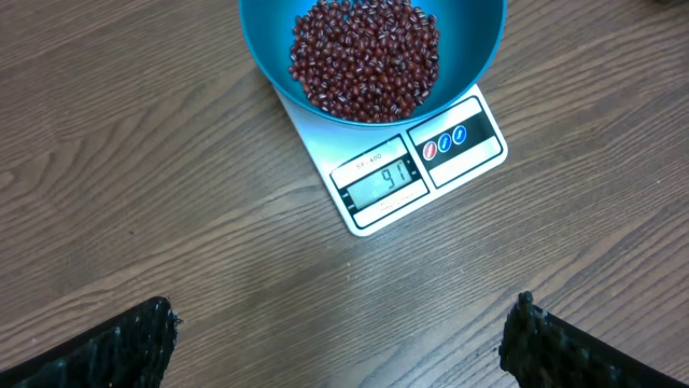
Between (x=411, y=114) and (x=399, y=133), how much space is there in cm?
3.1

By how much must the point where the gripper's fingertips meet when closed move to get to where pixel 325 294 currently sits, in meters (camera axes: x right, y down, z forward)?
(-0.017, 0.052, 0.204)

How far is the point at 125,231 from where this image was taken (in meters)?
0.302

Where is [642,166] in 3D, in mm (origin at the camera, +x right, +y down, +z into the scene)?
(267, -26, 312)

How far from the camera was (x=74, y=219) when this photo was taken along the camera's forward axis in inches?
11.94

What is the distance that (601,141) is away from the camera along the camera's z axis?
31.4cm

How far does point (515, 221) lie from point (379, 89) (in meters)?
0.167

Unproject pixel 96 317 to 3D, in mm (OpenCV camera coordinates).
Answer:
(-213, 104, 295)

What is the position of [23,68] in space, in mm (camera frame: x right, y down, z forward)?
(-295, -115, 317)

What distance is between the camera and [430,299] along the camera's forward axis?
0.300 m

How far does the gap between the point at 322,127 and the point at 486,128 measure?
0.453 feet

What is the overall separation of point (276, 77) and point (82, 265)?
23.8cm

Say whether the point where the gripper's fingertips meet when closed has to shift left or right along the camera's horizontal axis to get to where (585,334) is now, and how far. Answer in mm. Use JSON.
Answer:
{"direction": "right", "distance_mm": 52}

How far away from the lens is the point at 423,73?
26.7 cm

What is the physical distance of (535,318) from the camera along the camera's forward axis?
0.282ft

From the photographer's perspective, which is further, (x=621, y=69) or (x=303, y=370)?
(x=621, y=69)

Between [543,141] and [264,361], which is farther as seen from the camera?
[543,141]

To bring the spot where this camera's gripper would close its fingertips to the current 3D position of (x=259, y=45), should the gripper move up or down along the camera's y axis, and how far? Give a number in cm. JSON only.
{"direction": "up", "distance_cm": 13.2}

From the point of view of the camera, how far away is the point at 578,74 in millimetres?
320

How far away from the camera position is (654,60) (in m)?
0.322

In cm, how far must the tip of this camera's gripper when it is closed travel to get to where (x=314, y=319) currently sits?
21.6

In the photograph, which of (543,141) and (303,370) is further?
(543,141)

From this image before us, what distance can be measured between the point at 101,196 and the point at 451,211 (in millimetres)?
308

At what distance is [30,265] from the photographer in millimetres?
299

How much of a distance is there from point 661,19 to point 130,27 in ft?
1.626
